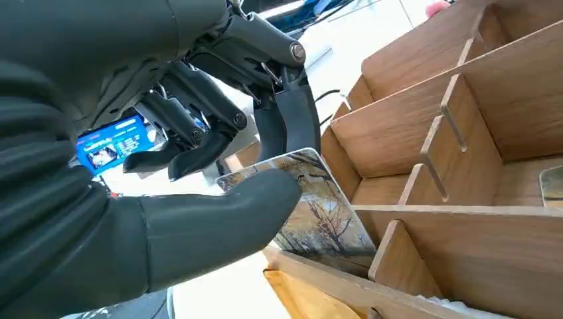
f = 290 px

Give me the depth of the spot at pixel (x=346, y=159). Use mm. 206
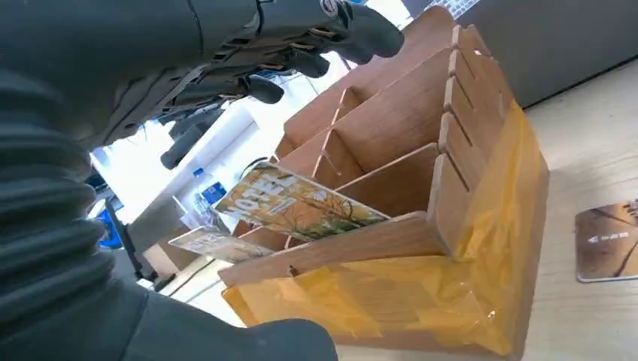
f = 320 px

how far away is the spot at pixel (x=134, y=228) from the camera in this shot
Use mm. 1219
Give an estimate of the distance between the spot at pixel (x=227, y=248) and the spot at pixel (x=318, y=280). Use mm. 66
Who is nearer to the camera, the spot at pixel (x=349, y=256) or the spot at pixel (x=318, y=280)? spot at pixel (x=349, y=256)
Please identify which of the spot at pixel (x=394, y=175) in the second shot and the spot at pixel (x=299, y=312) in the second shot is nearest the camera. spot at pixel (x=394, y=175) in the second shot
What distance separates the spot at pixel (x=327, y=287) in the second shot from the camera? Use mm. 174
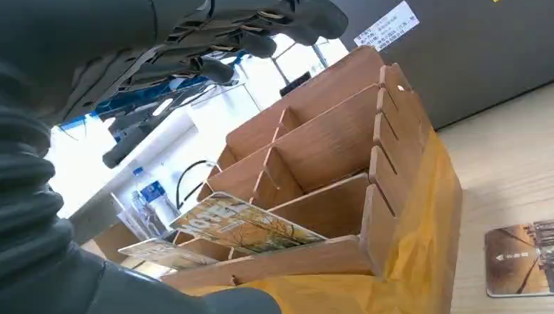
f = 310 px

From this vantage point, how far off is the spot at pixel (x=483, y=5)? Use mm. 305
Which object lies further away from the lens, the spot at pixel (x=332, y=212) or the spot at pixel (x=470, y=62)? spot at pixel (x=470, y=62)
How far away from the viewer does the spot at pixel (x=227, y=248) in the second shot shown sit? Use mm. 205
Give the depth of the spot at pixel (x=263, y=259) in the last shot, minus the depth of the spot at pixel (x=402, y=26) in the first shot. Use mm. -346
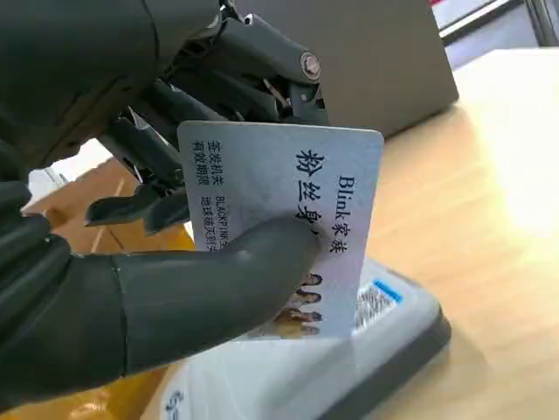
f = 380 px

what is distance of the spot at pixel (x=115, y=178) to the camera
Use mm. 323
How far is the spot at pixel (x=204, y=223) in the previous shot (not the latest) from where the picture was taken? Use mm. 146
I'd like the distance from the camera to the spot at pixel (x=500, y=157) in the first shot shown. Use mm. 132
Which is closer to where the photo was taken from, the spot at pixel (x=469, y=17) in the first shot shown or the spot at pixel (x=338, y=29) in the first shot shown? spot at pixel (x=469, y=17) in the first shot shown
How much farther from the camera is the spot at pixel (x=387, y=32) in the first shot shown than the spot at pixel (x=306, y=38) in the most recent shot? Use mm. 99
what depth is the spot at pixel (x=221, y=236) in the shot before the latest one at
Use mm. 157
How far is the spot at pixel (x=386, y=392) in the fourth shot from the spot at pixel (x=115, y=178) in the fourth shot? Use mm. 273
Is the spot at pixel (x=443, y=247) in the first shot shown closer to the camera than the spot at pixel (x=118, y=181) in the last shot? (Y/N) Y
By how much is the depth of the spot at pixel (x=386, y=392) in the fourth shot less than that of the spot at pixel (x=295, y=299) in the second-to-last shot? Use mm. 27
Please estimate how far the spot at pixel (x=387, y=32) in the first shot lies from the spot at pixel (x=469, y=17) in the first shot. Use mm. 387
